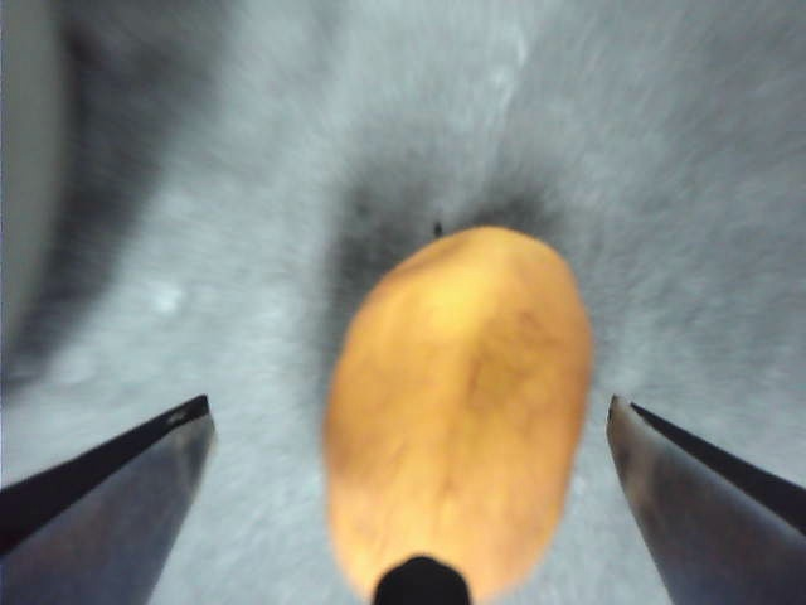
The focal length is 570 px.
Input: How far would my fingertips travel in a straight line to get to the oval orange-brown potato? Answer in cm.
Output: 3.0 centimeters.
